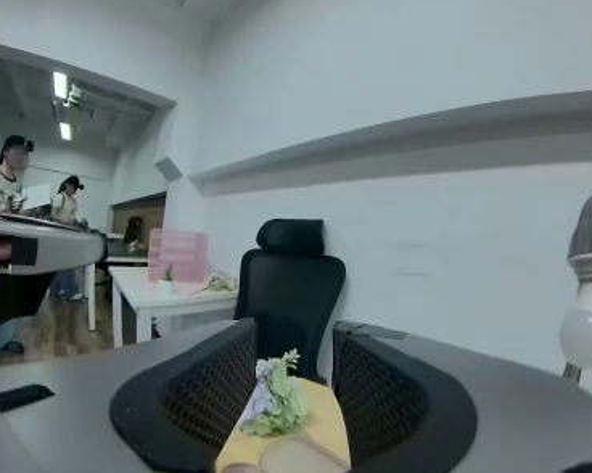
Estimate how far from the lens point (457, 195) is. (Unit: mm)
The camera is 699 mm from point (457, 195).
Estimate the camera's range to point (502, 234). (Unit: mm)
About 606 mm.
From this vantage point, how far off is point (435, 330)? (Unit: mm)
Roughly 735 mm.
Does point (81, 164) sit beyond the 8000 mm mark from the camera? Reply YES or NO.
NO.
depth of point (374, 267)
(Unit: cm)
The camera is 89.8 cm from point (374, 267).
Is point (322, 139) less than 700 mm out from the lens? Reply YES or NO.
NO.
